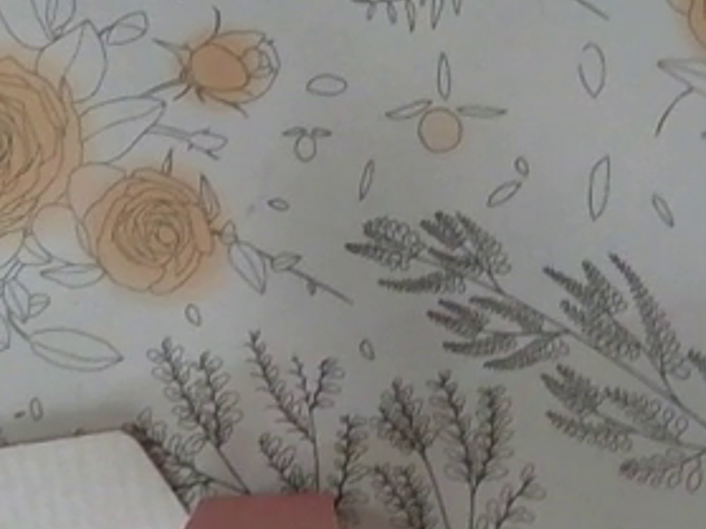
Question: Please tell me the depth of the surface at (378, 360) as seen from the camera. Answer in a sentence.
Answer: I'd estimate 212 millimetres.

Question: Checking: how far is the surface at (59, 64) from my camera right now? Answer in a sentence.
Answer: The surface at (59, 64) sits about 212 millimetres away.

Question: How much greater is the camera distance to the surface at (264, 1) than to the surface at (216, 525)? Answer in a sentence.
Answer: I'd say 33 millimetres.

